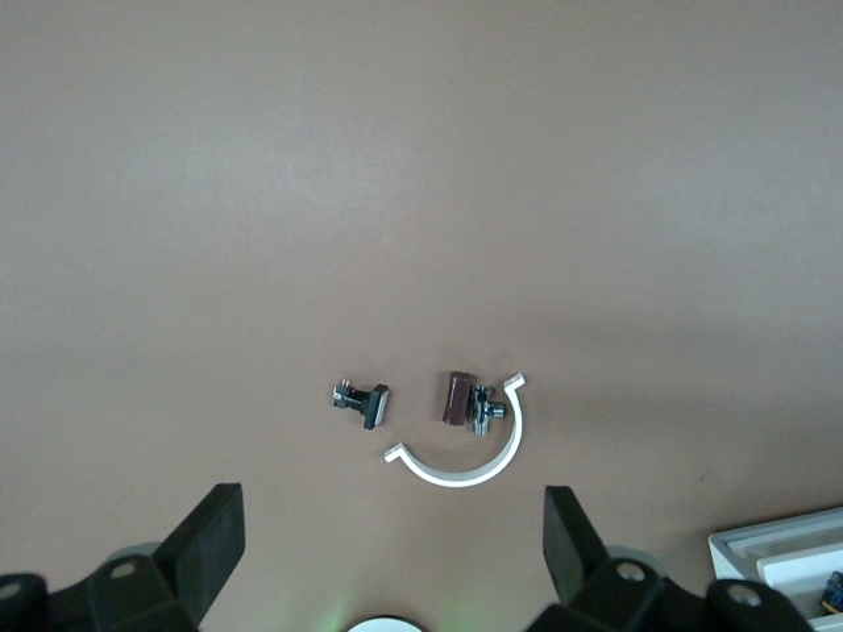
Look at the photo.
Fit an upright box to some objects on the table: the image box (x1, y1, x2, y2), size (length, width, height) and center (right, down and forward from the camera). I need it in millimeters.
black metal connector: [333, 381, 390, 429]; [66, 45, 31]; [-75, 108, 628] mm
black metal connector: [472, 386, 506, 436]; [55, 40, 21]; [82, 114, 626] mm
white curved plastic part: [385, 373, 526, 487]; [193, 95, 26]; [62, 157, 631] mm

